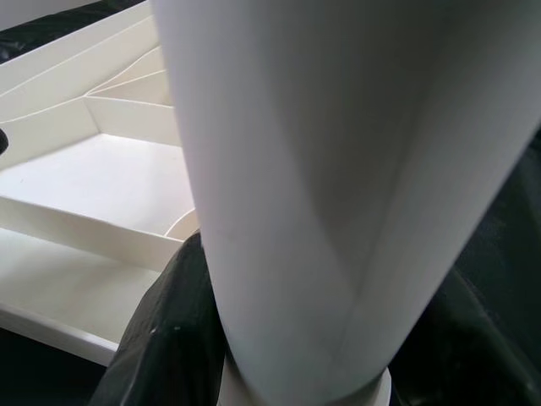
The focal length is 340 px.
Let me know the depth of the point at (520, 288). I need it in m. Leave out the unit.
0.174

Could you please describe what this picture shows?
A close-up of a large, smooth, pale cylinder-like object between dark gripper fingers, with a white compartmented tray behind it on a dark surface.

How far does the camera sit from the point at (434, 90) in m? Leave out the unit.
0.039

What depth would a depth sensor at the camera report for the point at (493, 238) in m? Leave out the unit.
0.200

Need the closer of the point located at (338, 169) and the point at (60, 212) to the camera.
point located at (338, 169)

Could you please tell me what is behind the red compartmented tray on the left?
The tray is white, not red.

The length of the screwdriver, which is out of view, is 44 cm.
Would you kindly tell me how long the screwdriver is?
44 cm

